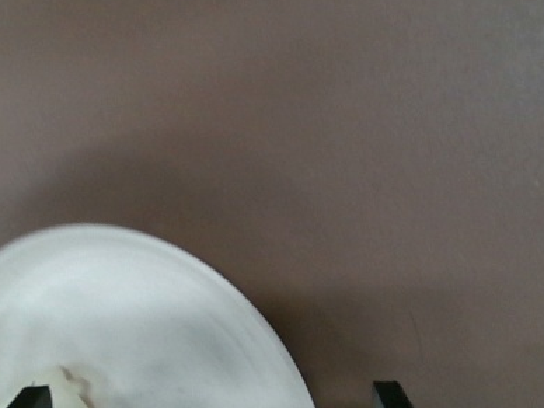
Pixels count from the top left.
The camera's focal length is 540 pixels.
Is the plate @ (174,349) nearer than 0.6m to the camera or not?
Yes.
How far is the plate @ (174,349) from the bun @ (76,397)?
0.061m.
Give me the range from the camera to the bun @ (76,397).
0.254m.
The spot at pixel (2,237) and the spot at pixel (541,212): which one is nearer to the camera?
The spot at pixel (541,212).
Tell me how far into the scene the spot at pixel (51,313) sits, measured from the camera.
0.253m.
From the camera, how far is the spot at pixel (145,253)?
0.230m.
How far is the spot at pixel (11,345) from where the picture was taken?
0.259m.
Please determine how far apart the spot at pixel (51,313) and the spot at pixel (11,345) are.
0.029m.
